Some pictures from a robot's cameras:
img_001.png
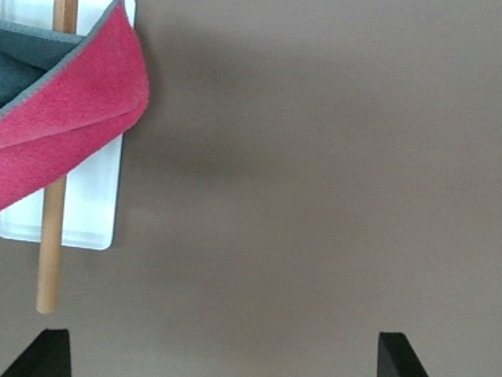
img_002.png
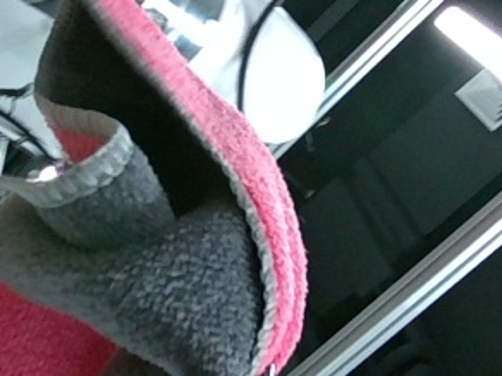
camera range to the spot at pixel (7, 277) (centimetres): 12.7
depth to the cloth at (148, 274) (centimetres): 12.6
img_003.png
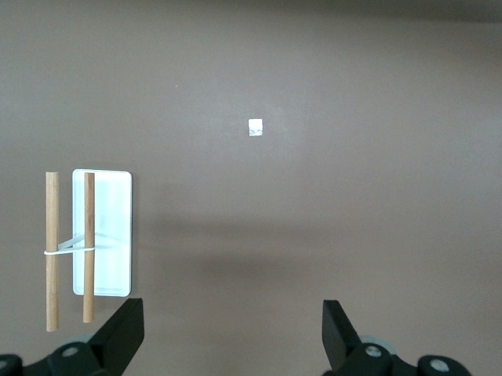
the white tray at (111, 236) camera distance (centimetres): 57.2
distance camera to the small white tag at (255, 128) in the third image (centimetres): 56.8
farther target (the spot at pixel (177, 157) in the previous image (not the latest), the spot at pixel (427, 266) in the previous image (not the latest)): spot at pixel (427, 266) in the previous image (not the latest)
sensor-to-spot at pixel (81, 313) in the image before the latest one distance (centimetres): 12.6
